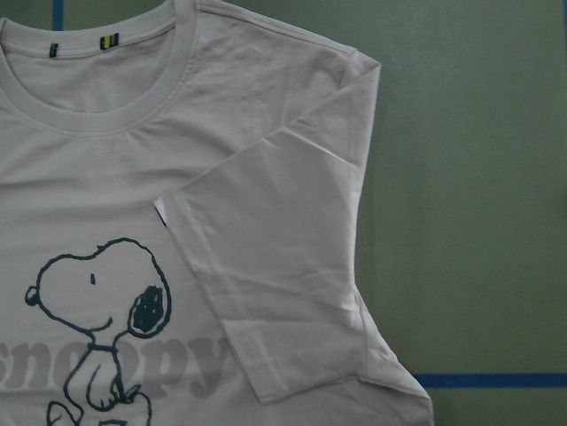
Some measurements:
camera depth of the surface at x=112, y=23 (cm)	34
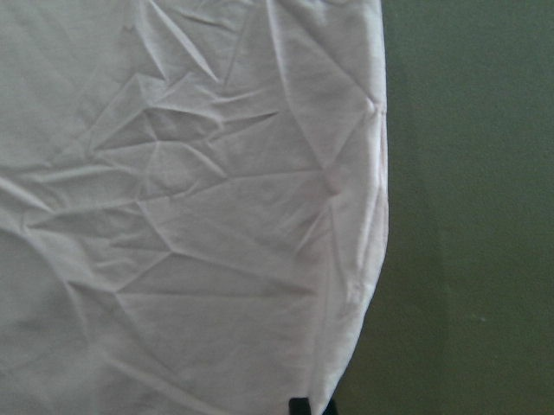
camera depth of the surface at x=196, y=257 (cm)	18
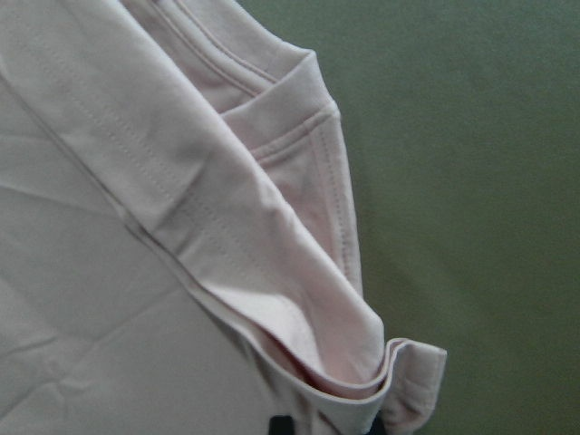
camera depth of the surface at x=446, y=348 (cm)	15
